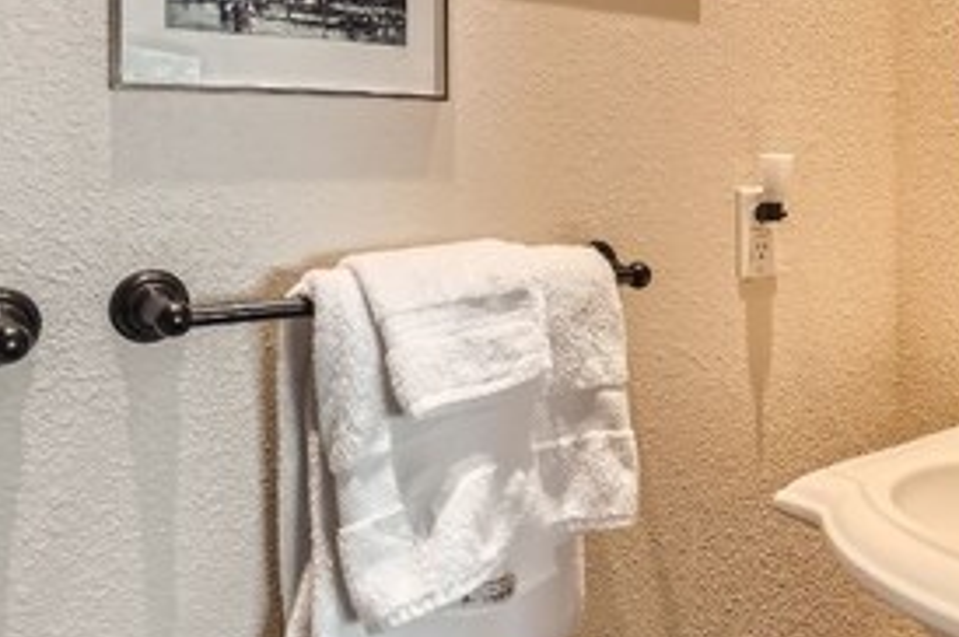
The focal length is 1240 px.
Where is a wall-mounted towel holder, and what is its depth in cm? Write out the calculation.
Pixel: (176, 316)
Opposite edges: (106, 309), (645, 267)
Apparent size = √((645 − 106)² + (309 − 267)²) = 541 px
True size ≈ 47.0 cm
Depth = focal length × true size / apparent size = 1240 × 47.0 / 541 = 107.7 cm
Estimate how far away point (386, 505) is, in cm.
112.8
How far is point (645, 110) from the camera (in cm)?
148.6
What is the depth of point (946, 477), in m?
1.401
